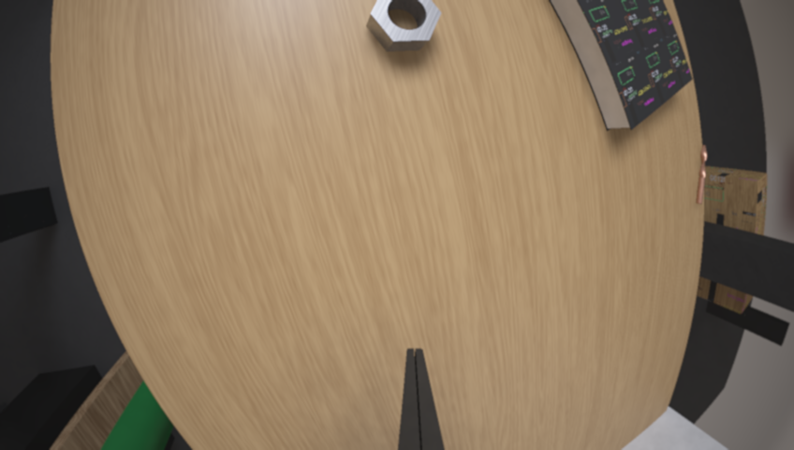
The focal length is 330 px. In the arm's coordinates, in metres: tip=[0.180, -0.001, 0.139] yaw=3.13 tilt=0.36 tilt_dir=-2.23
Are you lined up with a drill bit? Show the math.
Drill bit: pixel (701, 176)
Where the gripper would land: (376, 280)
Error right in the picture ≈ 0.409 m
Error up in the picture ≈ 0.095 m
Picture right, in the arm's axes = (cos(yaw), sin(yaw)) = (cos(3.13), sin(3.13)) = (-1.000, 0.012)
Picture up, in the arm's axes = (-sin(yaw), cos(yaw)) = (-0.012, -1.000)
Move = error right × picture right + error up × picture up = 0.409 × (-1.000, 0.012) + 0.095 × (-0.012, -1.000) = (-0.410, -0.090) m
New position = tip + move = (0.180, -0.001) + (-0.410, -0.090) = (-0.230, -0.091) m
Distance to move = √((-0.410)² + (-0.090)²) = 0.420 m
Lined up (within 0.02 m)? 0.420 ≥ 0.02, so no
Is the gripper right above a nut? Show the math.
Nut: pixel (400, 37)
Where the gripper would land: (376, 280)
Error right in the picture ≈ 0.006 m
Error up in the picture ≈ 0.153 m
Picture right, in the arm's axes = (cos(yaw), sin(yaw)) = (cos(3.13), sin(3.13)) = (-1.000, 0.012)
Picture up, in the arm's axes = (-sin(yaw), cos(yaw)) = (-0.012, -1.000)
Move = error right × picture right + error up × picture up = 0.006 × (-1.000, 0.012) + 0.153 × (-0.012, -1.000) = (-0.008, -0.153) m
New position = tip + move = (0.180, -0.001) + (-0.008, -0.153) = (0.172, -0.154) m
Distance to move = √((-0.008)² + (-0.153)²) = 0.153 m
Lined up (within 0.02 m)? 0.153 ≥ 0.02, so no
